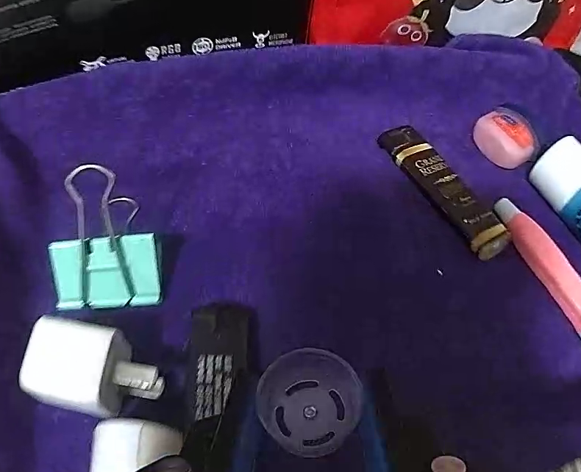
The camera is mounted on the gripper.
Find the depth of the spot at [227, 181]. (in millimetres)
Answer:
201 mm
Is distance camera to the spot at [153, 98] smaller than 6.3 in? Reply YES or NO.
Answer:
NO
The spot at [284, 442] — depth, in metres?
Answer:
0.115 m
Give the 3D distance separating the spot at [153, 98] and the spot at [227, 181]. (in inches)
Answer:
2.2 in
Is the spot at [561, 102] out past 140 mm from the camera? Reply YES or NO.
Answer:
YES
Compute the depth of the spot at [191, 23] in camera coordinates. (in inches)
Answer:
8.9 in
